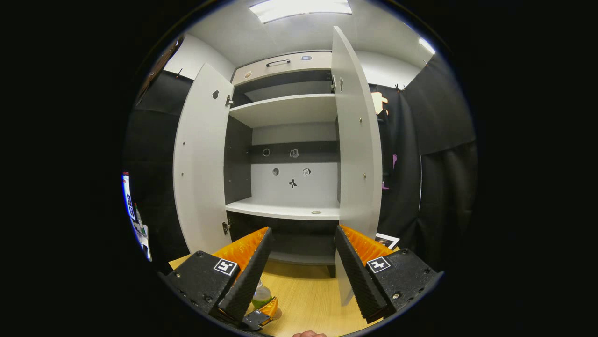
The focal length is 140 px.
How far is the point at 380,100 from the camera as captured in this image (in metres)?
0.746

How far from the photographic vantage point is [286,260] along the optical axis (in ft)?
1.467

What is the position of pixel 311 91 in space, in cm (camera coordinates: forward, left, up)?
(55.3, -5.8, 48.3)

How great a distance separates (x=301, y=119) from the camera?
623 millimetres

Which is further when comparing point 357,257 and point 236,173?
point 236,173

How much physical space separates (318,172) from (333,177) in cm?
7.7

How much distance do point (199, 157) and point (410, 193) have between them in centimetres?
121.6

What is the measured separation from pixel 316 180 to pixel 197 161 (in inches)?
21.46

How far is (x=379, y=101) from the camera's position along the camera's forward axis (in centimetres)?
74.9

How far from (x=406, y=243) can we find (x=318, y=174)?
102.7cm

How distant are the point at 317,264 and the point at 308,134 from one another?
2.186 feet

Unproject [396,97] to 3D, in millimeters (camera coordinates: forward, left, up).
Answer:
(701, -797, 761)

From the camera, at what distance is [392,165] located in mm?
793

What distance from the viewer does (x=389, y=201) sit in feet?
2.673

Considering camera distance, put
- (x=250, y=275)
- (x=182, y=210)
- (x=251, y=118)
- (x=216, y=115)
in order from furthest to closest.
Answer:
(x=251, y=118) → (x=216, y=115) → (x=182, y=210) → (x=250, y=275)

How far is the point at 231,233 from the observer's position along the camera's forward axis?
1.801 ft

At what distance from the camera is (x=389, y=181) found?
807mm

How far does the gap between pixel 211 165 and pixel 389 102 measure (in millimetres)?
1227

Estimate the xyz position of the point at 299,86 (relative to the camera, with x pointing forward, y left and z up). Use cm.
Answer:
(50.7, 0.1, 48.7)

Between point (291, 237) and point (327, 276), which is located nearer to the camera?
point (327, 276)

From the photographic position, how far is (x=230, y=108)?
0.484 metres

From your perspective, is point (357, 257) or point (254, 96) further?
point (254, 96)

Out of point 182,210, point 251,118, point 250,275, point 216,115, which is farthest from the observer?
point 251,118
